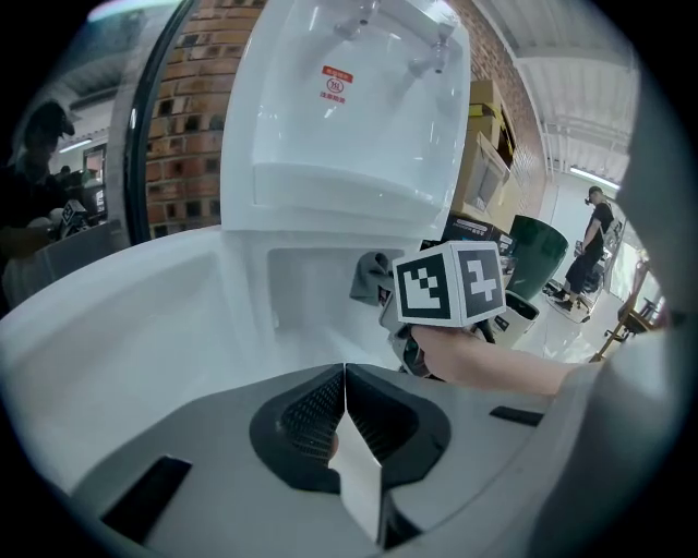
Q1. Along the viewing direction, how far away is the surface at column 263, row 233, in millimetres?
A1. Around 163 millimetres.

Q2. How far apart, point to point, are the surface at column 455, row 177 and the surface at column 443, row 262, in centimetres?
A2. approx 18.6 centimetres

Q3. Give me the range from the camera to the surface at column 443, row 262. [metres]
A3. Approximately 0.121 metres.

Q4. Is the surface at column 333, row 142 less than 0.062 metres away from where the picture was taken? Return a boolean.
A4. False

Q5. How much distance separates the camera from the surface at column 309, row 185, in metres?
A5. 0.122 metres, roughly.

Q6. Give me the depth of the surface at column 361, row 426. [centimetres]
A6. 8.3 centimetres, roughly.

